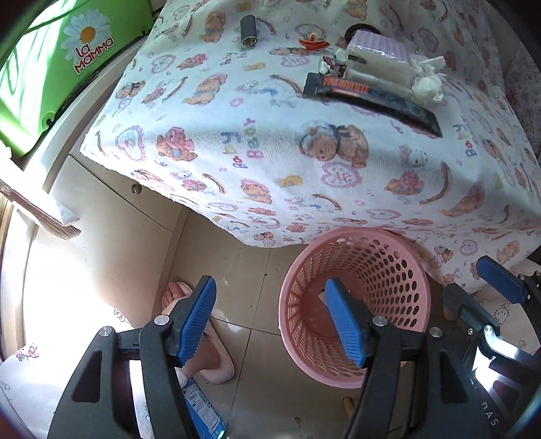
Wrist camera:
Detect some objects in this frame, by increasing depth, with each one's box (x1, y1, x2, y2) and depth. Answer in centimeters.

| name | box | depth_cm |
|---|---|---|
| black stick packet | [303, 73, 442, 138] | 10.9 |
| pink plastic basket | [279, 228, 430, 388] | 36.3 |
| pink slipper | [200, 320, 234, 384] | 39.7 |
| pink slipper | [162, 282, 192, 312] | 45.8 |

